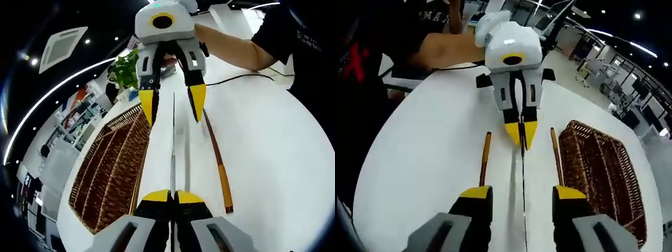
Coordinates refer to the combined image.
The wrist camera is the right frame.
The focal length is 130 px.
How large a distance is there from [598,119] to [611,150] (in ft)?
0.750

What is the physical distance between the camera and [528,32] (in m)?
0.117

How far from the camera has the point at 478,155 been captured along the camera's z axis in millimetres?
201

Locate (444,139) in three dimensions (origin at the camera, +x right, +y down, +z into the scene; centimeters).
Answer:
(-10.3, 2.1, 20.0)

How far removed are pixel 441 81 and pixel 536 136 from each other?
0.902ft

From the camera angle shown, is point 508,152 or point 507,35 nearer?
point 507,35

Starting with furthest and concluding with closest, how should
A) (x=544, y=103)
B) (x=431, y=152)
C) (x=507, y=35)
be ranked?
(x=544, y=103) → (x=431, y=152) → (x=507, y=35)

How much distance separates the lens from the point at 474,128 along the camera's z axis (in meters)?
0.234

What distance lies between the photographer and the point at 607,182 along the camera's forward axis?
0.562ft

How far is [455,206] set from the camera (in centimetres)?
7.2

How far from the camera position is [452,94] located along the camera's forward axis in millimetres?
278

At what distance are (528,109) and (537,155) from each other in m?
0.098

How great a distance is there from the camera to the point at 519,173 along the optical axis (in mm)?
201

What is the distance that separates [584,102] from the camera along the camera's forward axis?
48.1 centimetres

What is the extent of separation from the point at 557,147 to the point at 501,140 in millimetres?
122

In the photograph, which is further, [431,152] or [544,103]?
[544,103]

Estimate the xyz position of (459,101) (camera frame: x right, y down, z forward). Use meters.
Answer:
(-0.100, -0.053, 0.268)
